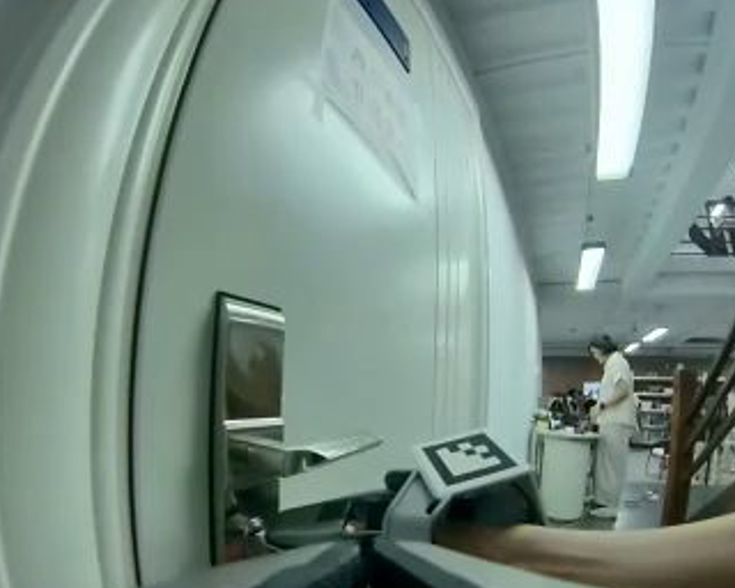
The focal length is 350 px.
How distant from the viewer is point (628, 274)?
3431mm

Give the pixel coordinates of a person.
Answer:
[616,391]

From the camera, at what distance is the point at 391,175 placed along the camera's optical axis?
1.875 feet

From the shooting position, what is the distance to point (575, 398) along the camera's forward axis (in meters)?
2.943

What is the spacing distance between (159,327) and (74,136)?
0.427 feet

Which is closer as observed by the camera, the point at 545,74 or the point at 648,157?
the point at 545,74

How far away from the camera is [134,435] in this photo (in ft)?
0.602

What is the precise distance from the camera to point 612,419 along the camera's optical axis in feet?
7.523

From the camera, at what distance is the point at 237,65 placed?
304 mm

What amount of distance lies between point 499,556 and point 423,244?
1.835ft

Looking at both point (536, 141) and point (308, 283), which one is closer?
point (308, 283)

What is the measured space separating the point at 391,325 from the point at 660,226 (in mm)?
2986

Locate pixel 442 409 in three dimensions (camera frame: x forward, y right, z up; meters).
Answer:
(0.686, 0.158, -0.238)

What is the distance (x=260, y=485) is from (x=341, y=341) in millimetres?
190

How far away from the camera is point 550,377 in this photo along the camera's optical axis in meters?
3.996

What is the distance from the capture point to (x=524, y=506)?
0.610ft

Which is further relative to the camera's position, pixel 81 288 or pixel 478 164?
pixel 478 164

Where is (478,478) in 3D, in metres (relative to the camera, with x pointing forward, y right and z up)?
(0.183, 0.069, -0.109)
